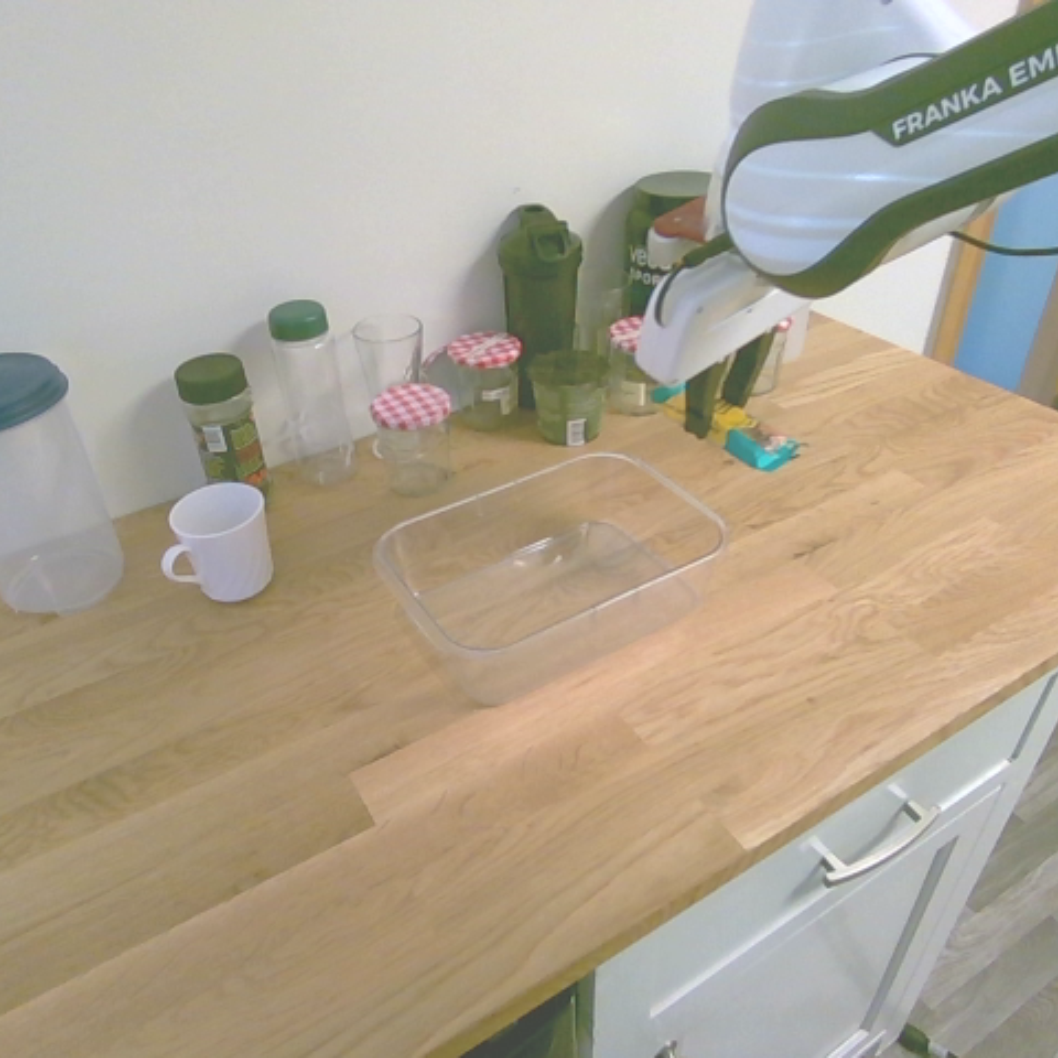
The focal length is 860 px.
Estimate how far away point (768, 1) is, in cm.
47.2
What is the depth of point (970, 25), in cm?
44.2
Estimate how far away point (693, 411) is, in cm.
69.6
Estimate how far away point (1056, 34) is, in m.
0.315
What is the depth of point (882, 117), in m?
0.371
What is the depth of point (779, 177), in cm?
41.1
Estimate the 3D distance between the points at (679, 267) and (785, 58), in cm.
12.5
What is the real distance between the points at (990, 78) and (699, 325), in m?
0.247
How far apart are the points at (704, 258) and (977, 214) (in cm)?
15.4
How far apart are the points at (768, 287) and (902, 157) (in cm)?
23.8
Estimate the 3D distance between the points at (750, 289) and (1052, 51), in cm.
27.8
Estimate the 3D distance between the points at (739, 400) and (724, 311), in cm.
13.3
